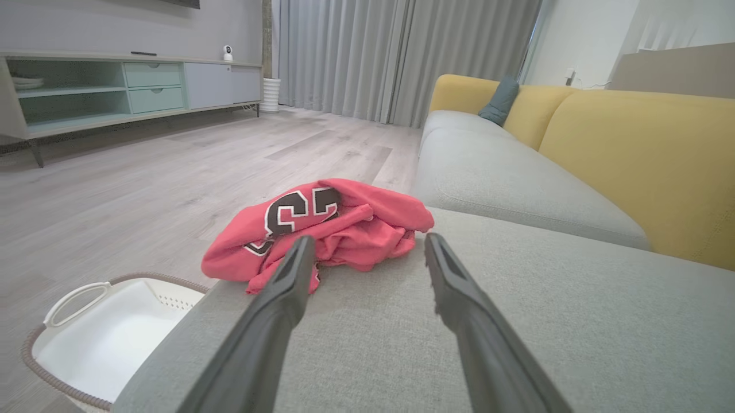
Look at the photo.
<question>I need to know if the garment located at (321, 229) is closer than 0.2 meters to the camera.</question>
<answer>nope</answer>
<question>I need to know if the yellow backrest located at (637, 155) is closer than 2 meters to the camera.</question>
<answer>yep</answer>
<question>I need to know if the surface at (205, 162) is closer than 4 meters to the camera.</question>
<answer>yep</answer>
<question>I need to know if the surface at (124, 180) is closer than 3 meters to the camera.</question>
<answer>yep</answer>
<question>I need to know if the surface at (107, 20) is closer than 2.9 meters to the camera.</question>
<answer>yep</answer>
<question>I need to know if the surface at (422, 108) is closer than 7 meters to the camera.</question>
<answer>yep</answer>
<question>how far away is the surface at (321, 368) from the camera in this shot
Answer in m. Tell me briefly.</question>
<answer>Depth: 0.2 meters.</answer>
